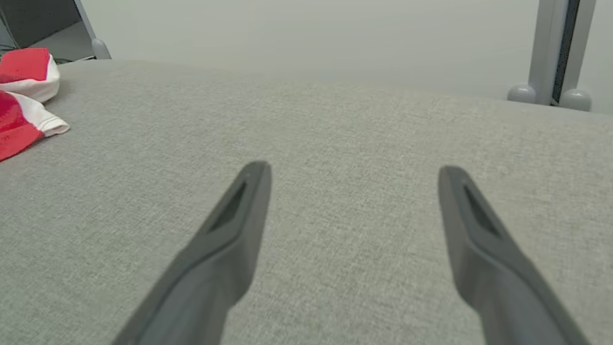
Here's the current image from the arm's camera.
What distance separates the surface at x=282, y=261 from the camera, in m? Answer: 0.212 m.
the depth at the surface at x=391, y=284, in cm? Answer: 19.0 cm.
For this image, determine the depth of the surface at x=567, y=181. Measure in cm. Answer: 22.7 cm.
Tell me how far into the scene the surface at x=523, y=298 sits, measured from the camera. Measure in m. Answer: 0.066 m.
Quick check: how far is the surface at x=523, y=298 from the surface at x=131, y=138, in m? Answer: 0.330 m.
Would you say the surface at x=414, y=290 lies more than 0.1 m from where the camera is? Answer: Yep.
